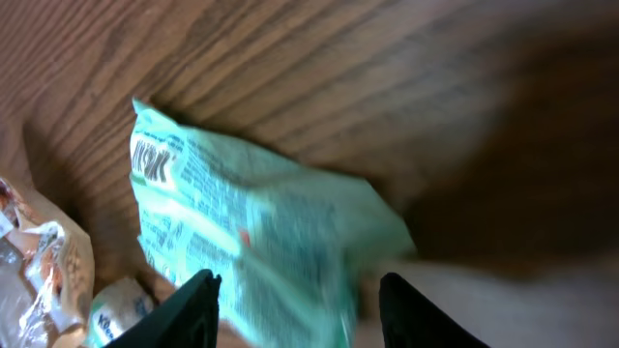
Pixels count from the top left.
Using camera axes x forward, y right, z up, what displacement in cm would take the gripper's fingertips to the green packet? (1.6, -0.7, 1.6)
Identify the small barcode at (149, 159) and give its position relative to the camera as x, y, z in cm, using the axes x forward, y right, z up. (13.5, -6.8, 0.5)
